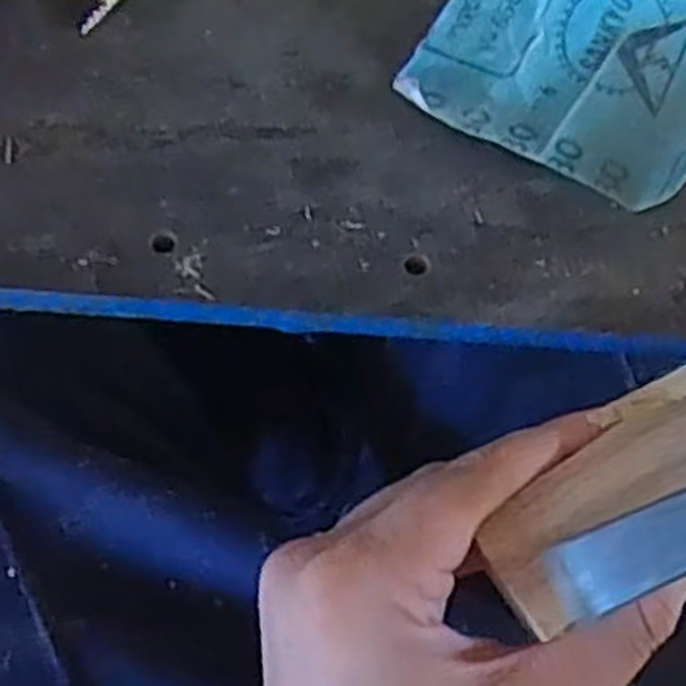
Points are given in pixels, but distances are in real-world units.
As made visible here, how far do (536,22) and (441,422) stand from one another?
0.166 m

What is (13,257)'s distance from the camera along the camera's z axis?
27.5 centimetres

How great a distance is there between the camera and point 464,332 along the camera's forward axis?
26.8cm

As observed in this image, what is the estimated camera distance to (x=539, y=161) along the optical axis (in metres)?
0.293

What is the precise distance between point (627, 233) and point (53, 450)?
0.802 ft

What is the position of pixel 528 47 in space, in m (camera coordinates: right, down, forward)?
(0.058, -0.092, 0.315)

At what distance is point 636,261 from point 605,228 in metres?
0.013

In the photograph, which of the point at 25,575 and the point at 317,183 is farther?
the point at 25,575

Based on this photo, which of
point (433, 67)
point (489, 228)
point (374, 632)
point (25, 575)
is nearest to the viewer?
point (374, 632)

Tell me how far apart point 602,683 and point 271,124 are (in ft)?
0.596

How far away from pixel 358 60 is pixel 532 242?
0.084m

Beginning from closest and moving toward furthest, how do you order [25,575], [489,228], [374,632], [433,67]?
[374,632]
[489,228]
[433,67]
[25,575]

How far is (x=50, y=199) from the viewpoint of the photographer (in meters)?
0.285

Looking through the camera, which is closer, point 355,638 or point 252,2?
point 355,638

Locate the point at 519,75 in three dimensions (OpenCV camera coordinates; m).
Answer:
(0.055, -0.083, 0.312)

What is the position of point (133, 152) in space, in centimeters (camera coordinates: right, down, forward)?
(-6.1, -5.5, 29.4)

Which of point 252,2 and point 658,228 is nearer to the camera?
point 658,228

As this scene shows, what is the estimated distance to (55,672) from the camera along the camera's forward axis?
13.75 inches

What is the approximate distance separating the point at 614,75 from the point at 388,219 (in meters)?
0.092

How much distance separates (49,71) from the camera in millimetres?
308

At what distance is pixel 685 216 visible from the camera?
28.7 centimetres

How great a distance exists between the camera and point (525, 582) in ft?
0.767

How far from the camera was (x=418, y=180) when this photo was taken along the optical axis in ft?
0.957
